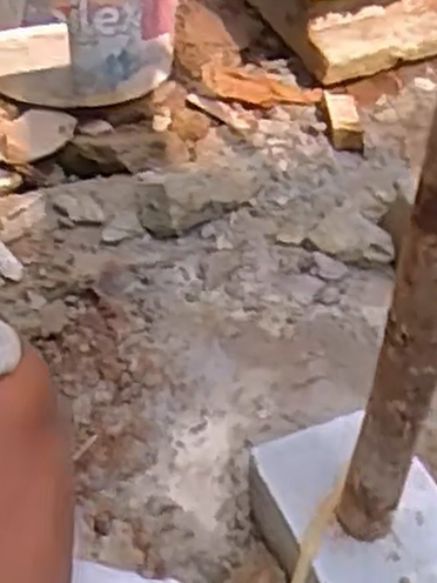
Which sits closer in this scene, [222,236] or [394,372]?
[394,372]

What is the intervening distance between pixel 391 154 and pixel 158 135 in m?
0.312

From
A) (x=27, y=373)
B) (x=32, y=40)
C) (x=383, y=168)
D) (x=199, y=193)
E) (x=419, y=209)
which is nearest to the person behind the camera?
(x=27, y=373)

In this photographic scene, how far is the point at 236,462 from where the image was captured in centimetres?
89.3

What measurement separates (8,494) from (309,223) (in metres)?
0.832

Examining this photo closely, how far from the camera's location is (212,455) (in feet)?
2.965

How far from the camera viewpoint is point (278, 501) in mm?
758

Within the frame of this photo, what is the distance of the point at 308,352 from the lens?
98.9 cm

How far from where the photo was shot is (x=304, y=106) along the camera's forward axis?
1255 mm

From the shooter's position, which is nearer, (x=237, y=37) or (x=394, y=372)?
(x=394, y=372)

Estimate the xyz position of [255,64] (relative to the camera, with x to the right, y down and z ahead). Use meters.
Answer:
(0.055, -0.334, 1.326)

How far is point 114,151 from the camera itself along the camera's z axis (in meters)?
1.154

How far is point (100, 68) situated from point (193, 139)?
0.168 metres

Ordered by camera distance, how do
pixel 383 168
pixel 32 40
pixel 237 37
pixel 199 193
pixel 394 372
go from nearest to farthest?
1. pixel 394 372
2. pixel 32 40
3. pixel 199 193
4. pixel 383 168
5. pixel 237 37

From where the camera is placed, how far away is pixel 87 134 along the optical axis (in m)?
1.171

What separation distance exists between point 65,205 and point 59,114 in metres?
0.148

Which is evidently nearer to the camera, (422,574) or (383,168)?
(422,574)

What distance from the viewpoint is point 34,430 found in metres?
0.340

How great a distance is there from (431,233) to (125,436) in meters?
0.471

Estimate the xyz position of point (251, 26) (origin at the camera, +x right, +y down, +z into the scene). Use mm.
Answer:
(51, -403, 1369)

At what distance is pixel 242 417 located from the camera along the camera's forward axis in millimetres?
932

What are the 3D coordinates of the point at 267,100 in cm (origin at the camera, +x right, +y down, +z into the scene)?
(6.8, -26.6, 126.3)

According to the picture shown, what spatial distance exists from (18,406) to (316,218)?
2.664 feet
